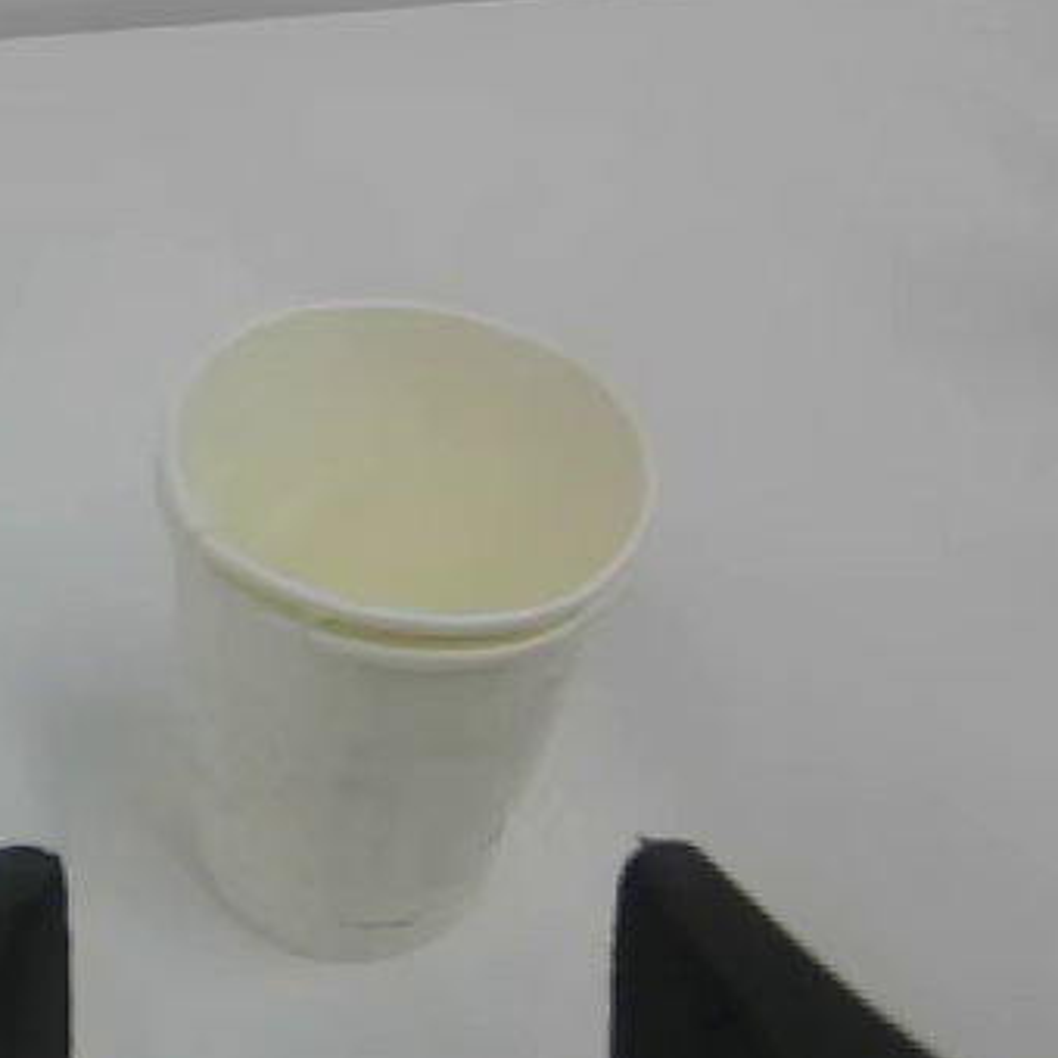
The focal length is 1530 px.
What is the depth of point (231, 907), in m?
0.26
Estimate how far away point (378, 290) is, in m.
0.42
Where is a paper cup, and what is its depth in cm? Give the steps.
Pixel: (409, 490)
Edge pixels: (218, 892), (476, 322)
Size in pixels = √((476 − 218)² + (892 − 322)²) = 626 px
Physical size ≈ 10.3 cm
Depth = focal length × physical size / size in pixels = 1530 × 10.3 / 626 = 25.2 cm
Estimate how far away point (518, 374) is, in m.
0.24
